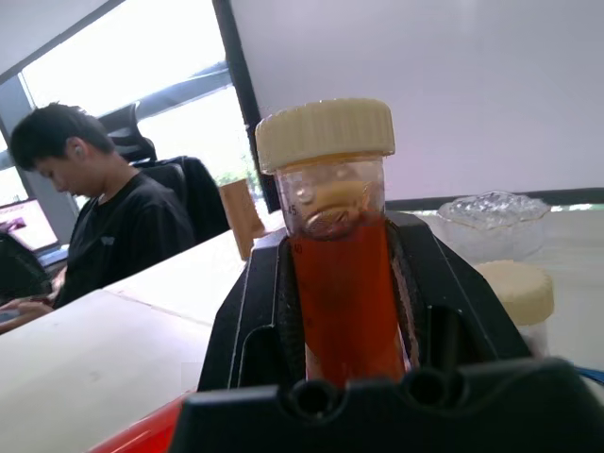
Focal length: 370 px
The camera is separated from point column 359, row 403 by 5.3 cm.
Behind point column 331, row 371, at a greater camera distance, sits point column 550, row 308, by 4.8 cm.
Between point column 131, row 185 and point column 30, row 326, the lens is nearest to point column 30, row 326.
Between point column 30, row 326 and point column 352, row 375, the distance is 67.1 cm.
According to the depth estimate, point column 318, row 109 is 7.9 cm from the camera.
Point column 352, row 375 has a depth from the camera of 9.1 cm.
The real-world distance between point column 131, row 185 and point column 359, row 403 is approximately 121.6 cm.
